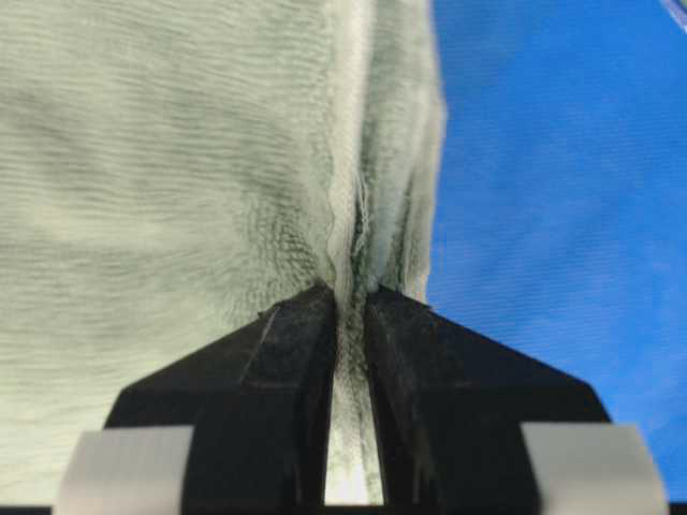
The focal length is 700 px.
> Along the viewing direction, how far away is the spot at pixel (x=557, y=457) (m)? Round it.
approximately 0.08 m
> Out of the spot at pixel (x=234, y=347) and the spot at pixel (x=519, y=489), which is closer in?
the spot at pixel (x=519, y=489)
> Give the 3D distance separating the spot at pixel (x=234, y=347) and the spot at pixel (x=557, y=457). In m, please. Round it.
approximately 0.05 m
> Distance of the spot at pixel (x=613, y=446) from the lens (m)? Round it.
approximately 0.08 m
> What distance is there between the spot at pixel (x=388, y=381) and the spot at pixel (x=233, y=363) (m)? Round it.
approximately 0.03 m
